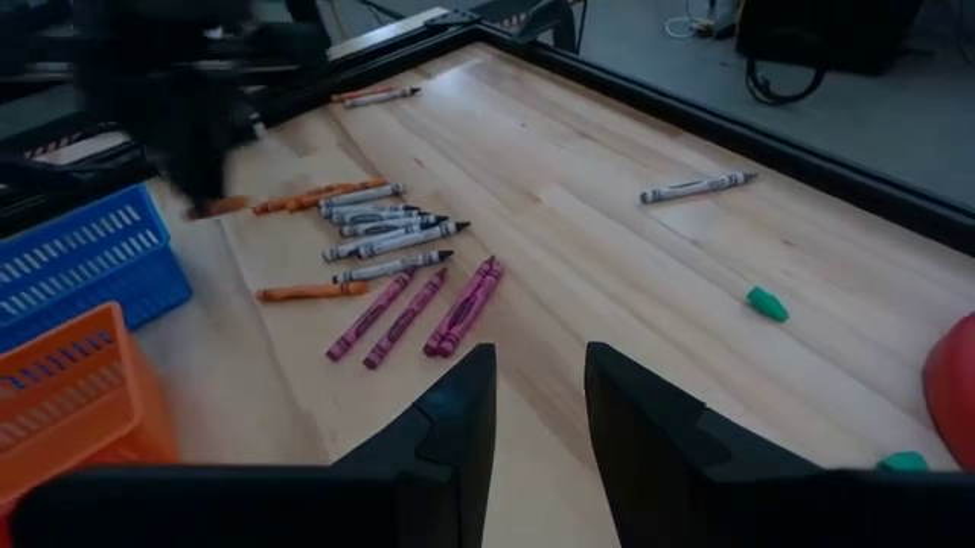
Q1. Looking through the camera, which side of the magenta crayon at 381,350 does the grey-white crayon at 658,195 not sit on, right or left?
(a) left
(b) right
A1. a

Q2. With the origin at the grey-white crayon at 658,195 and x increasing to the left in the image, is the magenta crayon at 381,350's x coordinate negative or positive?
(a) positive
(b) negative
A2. a

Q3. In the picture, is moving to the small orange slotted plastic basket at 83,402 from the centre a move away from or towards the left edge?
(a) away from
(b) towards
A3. b

